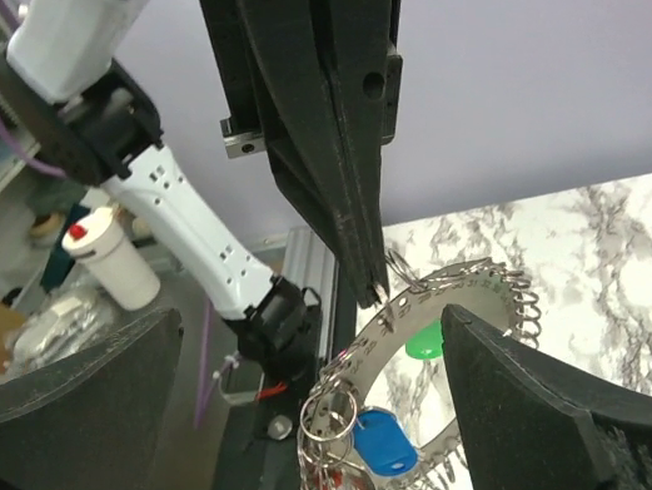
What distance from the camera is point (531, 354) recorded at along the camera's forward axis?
3.95 inches

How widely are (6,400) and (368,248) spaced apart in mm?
127

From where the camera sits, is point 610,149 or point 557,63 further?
point 610,149

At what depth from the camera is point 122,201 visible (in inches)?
18.08

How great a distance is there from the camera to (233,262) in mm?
520

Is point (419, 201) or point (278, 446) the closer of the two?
point (278, 446)

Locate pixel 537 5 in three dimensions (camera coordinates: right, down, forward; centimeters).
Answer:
(25.8, -29.2, 59.6)

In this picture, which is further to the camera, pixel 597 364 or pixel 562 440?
pixel 597 364

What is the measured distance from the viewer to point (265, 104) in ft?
0.63

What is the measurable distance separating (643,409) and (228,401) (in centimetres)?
62.4

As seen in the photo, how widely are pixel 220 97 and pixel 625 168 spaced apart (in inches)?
24.11

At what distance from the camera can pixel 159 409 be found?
0.421ft

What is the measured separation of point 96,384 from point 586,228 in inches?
27.25

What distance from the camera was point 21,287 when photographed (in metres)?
2.38

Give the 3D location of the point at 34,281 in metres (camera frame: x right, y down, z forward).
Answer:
(-1.403, 0.175, 2.350)

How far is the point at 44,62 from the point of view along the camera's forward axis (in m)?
0.36

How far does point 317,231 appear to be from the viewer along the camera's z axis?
0.21 m
